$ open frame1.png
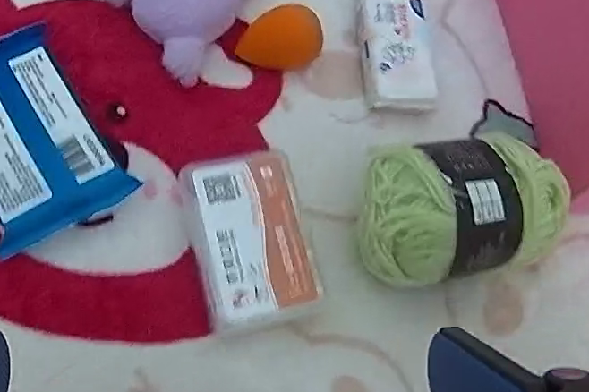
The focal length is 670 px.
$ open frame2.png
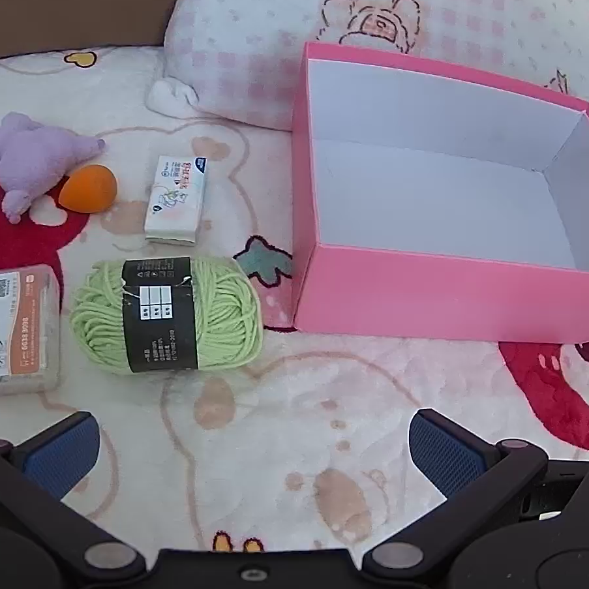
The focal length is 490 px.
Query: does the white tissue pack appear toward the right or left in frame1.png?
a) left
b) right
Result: b) right
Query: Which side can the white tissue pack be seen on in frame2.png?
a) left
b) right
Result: a) left
